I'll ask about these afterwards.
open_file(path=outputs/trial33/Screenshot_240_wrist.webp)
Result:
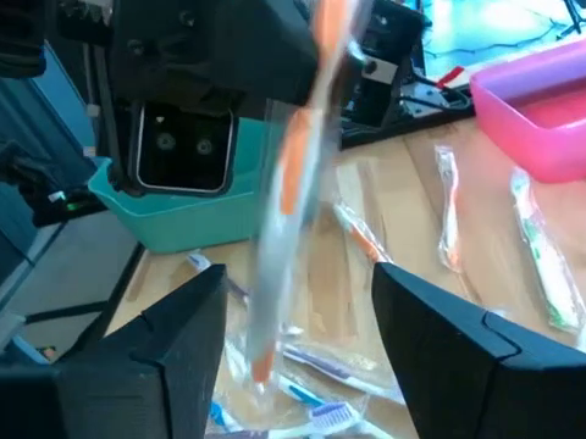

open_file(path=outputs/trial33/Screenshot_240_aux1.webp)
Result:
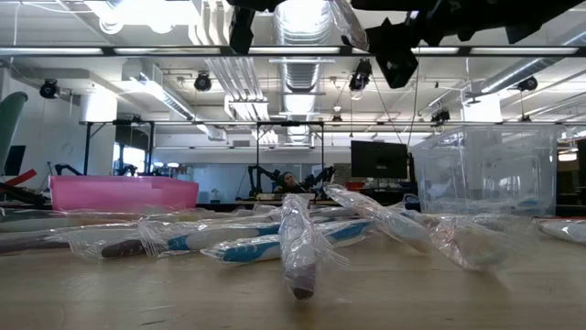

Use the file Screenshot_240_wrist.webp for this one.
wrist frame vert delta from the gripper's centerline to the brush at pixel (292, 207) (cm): up by 2.4
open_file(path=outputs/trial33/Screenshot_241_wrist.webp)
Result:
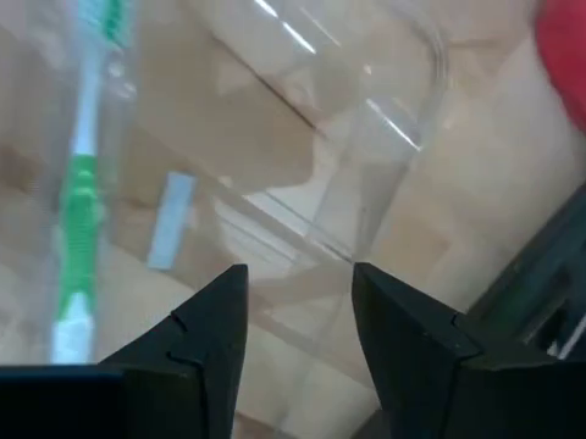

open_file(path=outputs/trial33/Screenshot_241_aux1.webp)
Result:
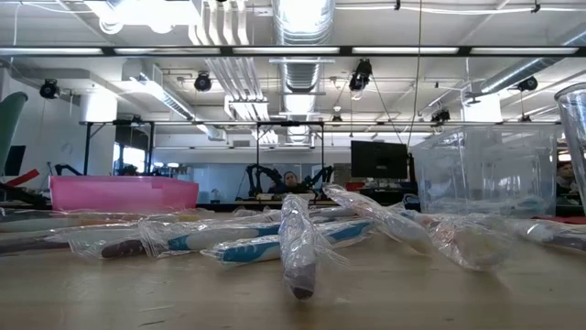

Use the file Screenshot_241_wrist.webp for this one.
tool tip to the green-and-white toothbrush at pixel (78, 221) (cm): 8.4
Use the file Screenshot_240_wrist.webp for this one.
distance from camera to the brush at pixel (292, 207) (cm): 9.5
